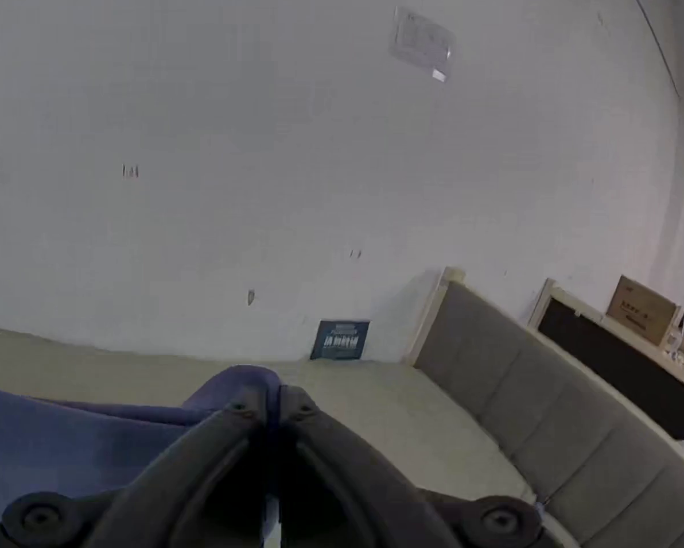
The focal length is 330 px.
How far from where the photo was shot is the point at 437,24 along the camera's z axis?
2.393 ft

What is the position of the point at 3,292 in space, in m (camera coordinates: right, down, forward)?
(-0.851, 0.074, 0.519)

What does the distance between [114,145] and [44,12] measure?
1.263 ft

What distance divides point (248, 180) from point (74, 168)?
0.408 meters

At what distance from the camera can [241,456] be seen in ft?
0.241

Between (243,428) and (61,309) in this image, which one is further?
(61,309)

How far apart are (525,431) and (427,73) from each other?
3.089 ft

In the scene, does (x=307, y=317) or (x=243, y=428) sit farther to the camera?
(x=307, y=317)

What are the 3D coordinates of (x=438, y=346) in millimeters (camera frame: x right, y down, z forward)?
(308, 228, 1007)

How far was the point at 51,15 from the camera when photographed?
343 millimetres

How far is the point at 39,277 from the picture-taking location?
1.833 ft

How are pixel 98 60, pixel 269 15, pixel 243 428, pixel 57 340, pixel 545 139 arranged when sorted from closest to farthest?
pixel 243 428, pixel 98 60, pixel 269 15, pixel 57 340, pixel 545 139

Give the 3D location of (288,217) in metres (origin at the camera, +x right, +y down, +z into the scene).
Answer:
(-0.130, -0.138, 0.781)

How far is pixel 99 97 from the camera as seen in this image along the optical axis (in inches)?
19.02

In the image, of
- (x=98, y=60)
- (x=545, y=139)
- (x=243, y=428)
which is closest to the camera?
(x=243, y=428)

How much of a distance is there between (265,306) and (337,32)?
726 mm

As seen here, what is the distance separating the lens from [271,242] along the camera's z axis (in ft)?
2.589

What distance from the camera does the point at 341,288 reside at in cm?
93.3

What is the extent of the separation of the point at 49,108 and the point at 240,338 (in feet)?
2.502

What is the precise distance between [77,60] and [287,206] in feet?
1.992

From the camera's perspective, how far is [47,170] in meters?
0.485

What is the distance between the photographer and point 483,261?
115.4 centimetres
